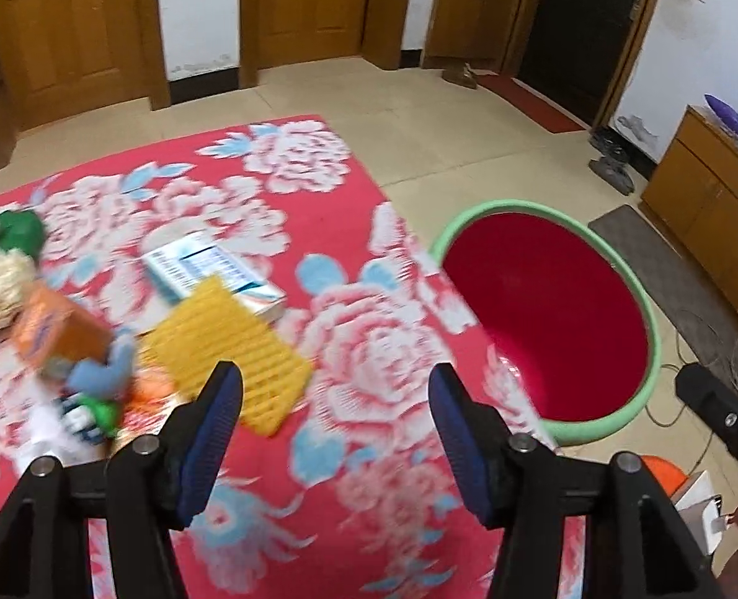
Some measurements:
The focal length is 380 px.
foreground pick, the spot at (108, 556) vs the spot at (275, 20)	spot at (108, 556)
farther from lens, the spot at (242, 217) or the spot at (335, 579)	spot at (242, 217)
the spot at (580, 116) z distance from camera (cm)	207.7
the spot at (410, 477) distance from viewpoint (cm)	19.4
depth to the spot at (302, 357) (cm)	21.3
